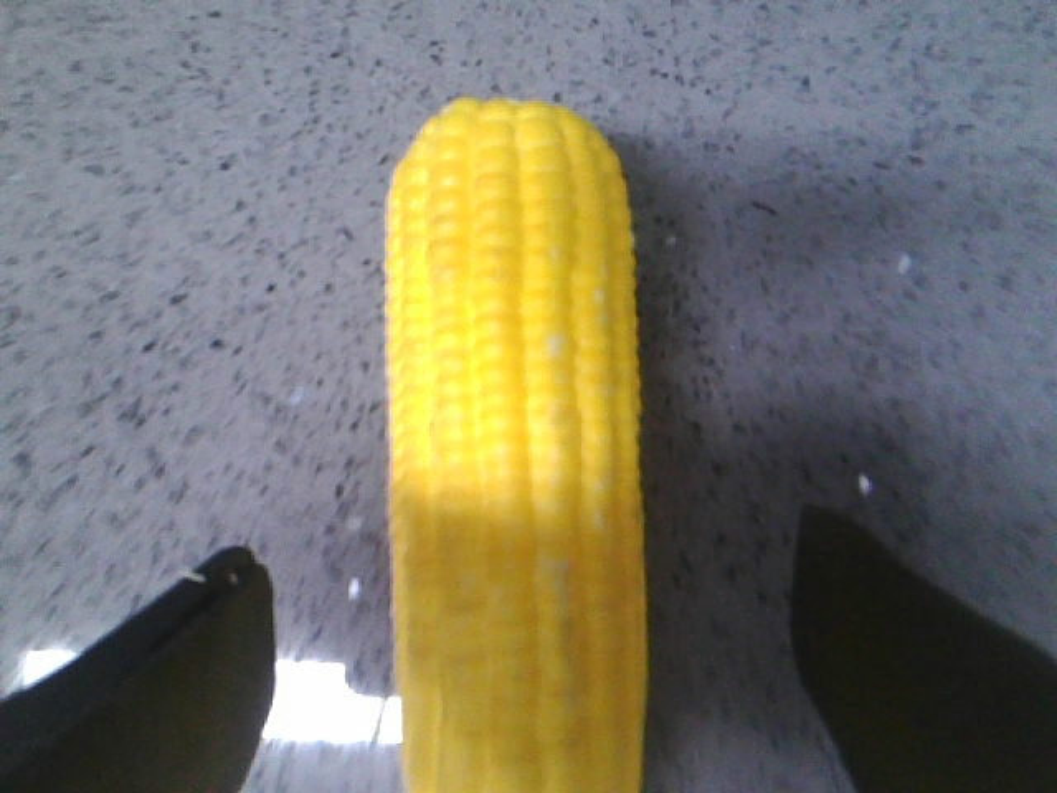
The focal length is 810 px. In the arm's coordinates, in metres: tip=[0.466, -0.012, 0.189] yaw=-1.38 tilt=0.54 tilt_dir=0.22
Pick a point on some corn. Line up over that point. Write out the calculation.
Corn: pixel (516, 499)
Spot straight below the gripper: (545, 590)
Error right in the image ≈ -0.004 m
Error up in the image ≈ 0.015 m
Image right, in the arm's axes = (cos(yaw), sin(yaw)) = (cos(-1.38), sin(-1.38)) = (0.190, -0.982)
Image up, in the arm's axes = (-sin(yaw), cos(yaw)) = (0.982, 0.190)
Move = error right × image right + error up × image up = -0.004 × (0.190, -0.982) + 0.015 × (0.982, 0.190) = (0.014, 0.007) m
Target = tip + move = (0.466, -0.012) + (0.014, 0.007) = (0.480, -0.005) m
Distance to move = √(0.014² + 0.007²) = 0.016 m
Lined up to begin with (within 0.02 m)? 0.016 < 0.02, so yes
